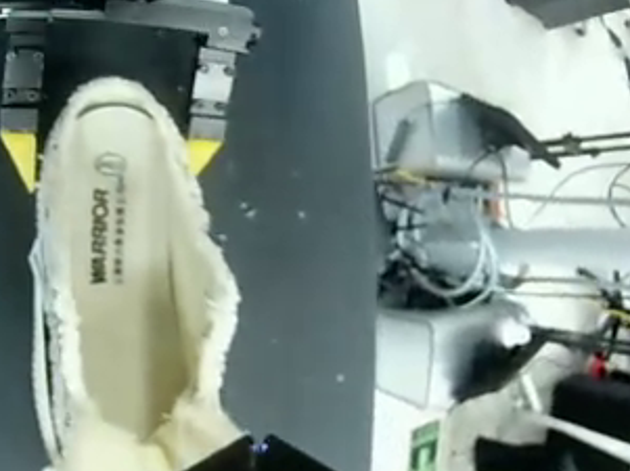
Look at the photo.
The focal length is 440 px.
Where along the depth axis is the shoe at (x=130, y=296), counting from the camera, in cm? 19.9 cm
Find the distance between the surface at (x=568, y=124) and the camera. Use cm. 210.1 cm
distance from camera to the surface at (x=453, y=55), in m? 1.544 m
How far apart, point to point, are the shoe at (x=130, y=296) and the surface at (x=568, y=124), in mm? 2506 mm
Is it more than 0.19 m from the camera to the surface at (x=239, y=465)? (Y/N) N
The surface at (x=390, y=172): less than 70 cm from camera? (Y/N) N
